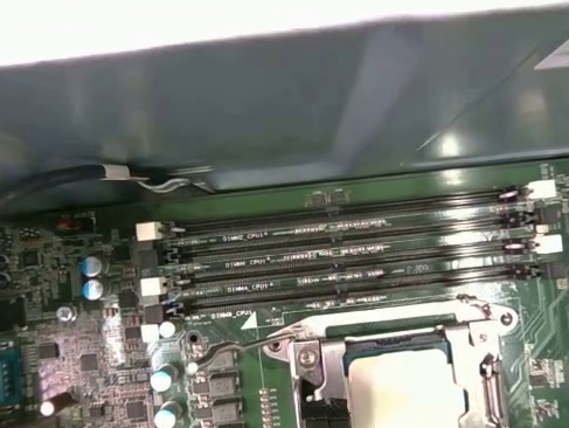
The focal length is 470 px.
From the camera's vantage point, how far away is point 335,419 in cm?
13.7

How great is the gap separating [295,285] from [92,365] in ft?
0.285

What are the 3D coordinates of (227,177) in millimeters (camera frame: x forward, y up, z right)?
(171, 13, -21)

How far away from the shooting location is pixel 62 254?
188mm

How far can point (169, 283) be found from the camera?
17.2 centimetres

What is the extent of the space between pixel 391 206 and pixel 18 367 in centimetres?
16.2

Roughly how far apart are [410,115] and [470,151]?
6.8 centimetres

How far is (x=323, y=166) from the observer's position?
0.530 feet

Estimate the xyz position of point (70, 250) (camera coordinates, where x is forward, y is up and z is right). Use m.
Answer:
(0.188, -0.015, -0.086)

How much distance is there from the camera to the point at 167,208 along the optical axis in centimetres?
18.8

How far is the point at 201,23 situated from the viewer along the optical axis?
0.135ft

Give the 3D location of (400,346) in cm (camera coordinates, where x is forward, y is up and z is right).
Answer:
(17.7, -5.2, 4.5)

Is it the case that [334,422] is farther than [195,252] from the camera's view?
No

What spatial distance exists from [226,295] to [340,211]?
5.7 cm

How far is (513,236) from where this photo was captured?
0.590ft

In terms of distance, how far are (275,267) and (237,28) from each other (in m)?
0.148

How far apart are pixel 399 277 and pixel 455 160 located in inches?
2.00

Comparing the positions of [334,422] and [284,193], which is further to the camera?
[284,193]

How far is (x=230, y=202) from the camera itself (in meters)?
0.188

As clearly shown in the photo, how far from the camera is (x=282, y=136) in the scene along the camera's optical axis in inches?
4.59

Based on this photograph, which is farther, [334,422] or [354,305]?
[354,305]
